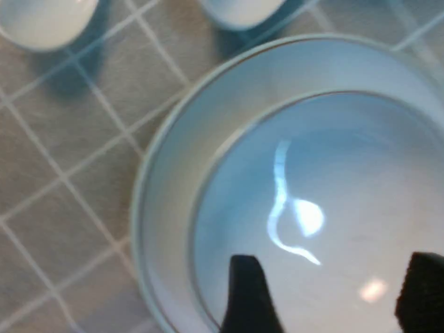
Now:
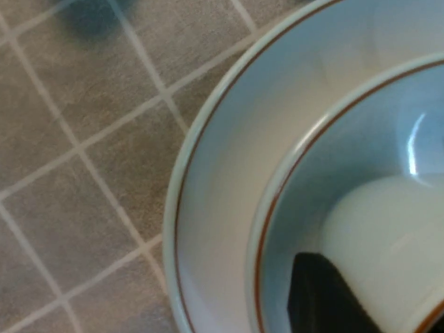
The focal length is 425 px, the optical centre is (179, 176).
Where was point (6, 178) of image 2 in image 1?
[8, 203]
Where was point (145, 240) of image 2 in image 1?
[116, 240]
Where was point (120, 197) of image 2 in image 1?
[96, 211]
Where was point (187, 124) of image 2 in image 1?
[143, 153]
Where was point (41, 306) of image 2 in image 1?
[39, 300]
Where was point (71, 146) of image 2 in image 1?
[57, 175]
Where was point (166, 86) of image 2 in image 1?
[127, 127]
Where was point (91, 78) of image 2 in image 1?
[69, 126]
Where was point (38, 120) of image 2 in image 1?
[31, 158]
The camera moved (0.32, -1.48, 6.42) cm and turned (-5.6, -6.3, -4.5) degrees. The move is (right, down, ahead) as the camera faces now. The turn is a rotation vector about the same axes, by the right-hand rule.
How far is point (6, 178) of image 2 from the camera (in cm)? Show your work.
Match in image 1: (8, 203)
Lens distortion: small
Without the rotation = (8, 203) rotated by (5.6, 6.3, 4.5) degrees = (60, 150)
Parallax in x = 60 - 6 = 54 px
Pixels from centre = 60 - 179 = -119 px
Depth = (focal length · move right - pixels from centre · move ahead) / parallax = (425 · 0.32 - (-119) · 6.42) / 54 = (136 - (-763.98)) / 54 = 899.98 / 54 = 16.7 cm
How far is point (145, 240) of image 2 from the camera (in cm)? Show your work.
Match in image 1: (116, 240)
Lens distortion: small
Without the rotation = (116, 240) rotated by (5.6, 6.3, 4.5) degrees = (160, 194)
Parallax in y = 194 - 240 = -46 px
Pixels from centre = 194 - 176 = 18 px
Depth = (focal length · move down - pixels from centre · move ahead) / parallax = (425 · (-1.48) - 18 · 6.42) / (-46) = (-629 - 115.56) / (-46) = -744.56 / (-46) = 16.2 cm
